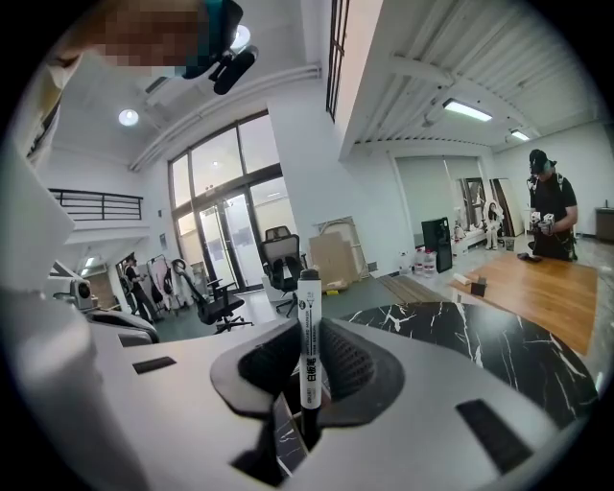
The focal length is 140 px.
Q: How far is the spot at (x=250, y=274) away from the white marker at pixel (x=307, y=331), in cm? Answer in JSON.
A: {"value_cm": 378}
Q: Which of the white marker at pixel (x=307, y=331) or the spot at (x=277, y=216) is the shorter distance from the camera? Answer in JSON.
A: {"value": "white marker at pixel (x=307, y=331)"}
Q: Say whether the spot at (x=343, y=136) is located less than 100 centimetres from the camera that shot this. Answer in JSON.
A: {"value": false}
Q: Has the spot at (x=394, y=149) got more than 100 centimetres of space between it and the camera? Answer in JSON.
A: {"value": true}
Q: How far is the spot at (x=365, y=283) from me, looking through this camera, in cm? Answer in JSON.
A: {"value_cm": 273}
